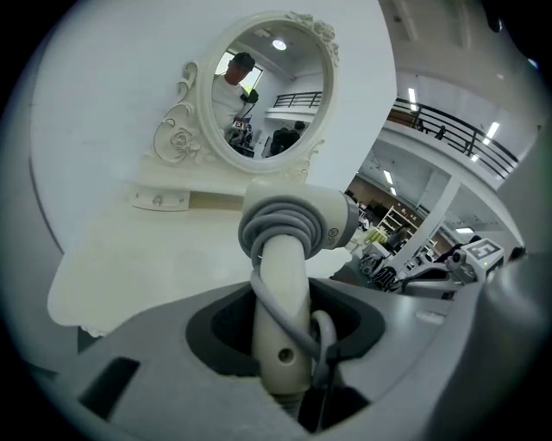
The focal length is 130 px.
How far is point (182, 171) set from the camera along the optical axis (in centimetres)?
34.8

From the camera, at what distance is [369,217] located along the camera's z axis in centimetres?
503.9

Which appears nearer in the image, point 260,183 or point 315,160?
point 260,183

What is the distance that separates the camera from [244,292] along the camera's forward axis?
0.268ft

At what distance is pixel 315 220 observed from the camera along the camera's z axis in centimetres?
11.6

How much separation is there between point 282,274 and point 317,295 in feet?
0.103

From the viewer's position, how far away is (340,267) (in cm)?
48.9

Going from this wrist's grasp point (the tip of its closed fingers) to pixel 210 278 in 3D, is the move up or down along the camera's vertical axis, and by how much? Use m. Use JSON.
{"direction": "down", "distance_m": 0.067}

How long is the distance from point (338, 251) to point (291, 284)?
1.943 ft

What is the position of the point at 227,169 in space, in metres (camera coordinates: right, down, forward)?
(-0.190, -0.189, 0.445)

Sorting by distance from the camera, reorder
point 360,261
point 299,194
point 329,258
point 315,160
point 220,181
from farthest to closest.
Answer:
point 360,261 > point 315,160 > point 329,258 > point 220,181 > point 299,194

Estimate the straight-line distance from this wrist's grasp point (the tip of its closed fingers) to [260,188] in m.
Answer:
0.090

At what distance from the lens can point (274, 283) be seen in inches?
3.51

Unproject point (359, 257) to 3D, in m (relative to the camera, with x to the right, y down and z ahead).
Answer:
(1.871, 0.863, 2.687)

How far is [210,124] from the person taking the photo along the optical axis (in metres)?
0.317

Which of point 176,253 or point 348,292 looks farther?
point 176,253

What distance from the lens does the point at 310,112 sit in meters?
2.703

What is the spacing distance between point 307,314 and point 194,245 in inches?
11.79

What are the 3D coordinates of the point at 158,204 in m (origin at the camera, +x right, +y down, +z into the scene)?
(-0.331, -0.043, 0.281)

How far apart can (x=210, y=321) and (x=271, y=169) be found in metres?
0.550

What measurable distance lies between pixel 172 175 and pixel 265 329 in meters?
0.428

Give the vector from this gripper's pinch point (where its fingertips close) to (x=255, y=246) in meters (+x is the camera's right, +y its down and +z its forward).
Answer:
(-0.028, -0.030, 0.002)

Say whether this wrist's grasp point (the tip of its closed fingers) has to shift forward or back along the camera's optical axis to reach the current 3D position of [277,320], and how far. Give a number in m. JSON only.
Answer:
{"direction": "back", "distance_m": 0.038}

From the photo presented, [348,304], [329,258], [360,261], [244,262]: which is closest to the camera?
[348,304]

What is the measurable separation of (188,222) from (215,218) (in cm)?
8.7

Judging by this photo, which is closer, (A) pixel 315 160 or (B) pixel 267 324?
(B) pixel 267 324

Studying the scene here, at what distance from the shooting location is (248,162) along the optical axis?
466 mm
